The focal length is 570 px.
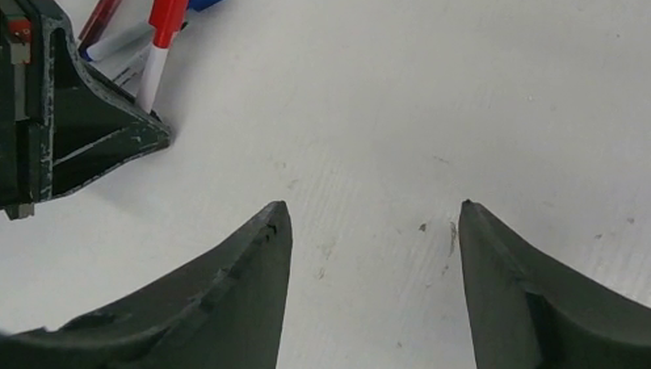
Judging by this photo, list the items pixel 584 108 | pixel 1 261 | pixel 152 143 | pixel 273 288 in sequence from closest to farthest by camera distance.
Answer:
pixel 273 288
pixel 584 108
pixel 152 143
pixel 1 261

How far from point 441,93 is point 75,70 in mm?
179

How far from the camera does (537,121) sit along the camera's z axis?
0.281m

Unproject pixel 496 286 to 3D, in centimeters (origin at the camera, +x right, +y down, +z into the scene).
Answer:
(3.0, 1.8, 9.9)

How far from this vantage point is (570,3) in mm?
281

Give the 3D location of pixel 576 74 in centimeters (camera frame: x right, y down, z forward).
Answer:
(12.9, -5.6, 27.7)

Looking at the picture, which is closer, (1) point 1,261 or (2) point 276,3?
(2) point 276,3

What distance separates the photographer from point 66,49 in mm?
250

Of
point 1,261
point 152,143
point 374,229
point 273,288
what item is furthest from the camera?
point 1,261

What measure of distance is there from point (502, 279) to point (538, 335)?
21 millimetres

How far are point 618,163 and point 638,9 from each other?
8.0 centimetres

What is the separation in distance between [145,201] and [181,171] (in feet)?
0.099

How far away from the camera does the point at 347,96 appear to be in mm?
320

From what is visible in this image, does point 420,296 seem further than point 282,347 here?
No

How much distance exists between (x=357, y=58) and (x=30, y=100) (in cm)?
16.3

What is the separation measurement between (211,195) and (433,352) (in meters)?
0.154

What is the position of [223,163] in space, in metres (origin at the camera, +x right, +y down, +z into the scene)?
(-0.059, -0.013, 0.342)

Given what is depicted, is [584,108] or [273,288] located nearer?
[273,288]

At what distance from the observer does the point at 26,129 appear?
259 mm

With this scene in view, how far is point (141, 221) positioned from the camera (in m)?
0.358

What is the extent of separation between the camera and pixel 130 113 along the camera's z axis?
1.014 ft

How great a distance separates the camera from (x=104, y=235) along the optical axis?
0.366 metres

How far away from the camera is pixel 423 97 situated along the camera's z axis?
11.96 inches
